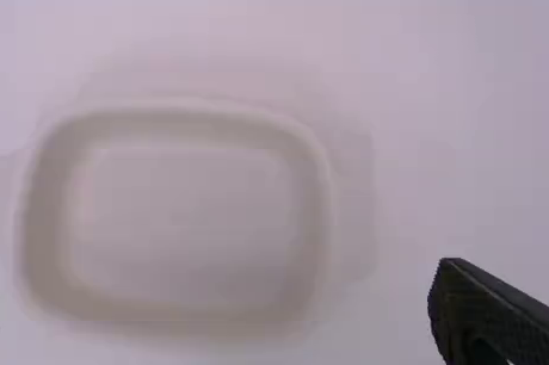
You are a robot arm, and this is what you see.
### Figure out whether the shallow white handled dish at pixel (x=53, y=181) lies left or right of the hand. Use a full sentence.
Horizontally, the shallow white handled dish at pixel (x=53, y=181) is offset from the gripper to the left.

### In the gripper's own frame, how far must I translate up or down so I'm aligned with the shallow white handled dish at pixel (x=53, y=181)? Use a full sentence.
In the gripper's frame, the vertical correction needed to align with the shallow white handled dish at pixel (x=53, y=181) is 100 mm down.

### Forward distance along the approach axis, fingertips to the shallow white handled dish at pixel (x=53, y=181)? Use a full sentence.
Ignoring sideways offset, the shallow white handled dish at pixel (x=53, y=181) is ahead of the fingertips along the gripper's pointing direction by 187 mm.

